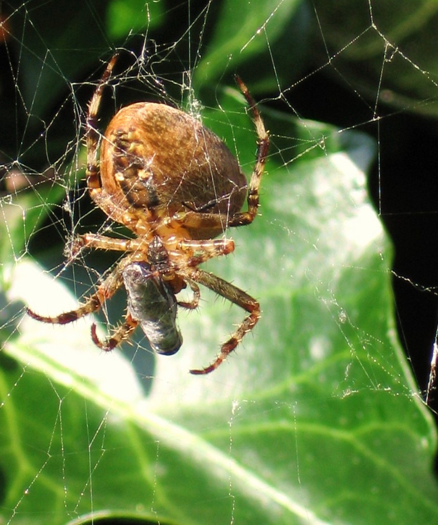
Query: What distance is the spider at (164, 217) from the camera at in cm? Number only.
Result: 8.4
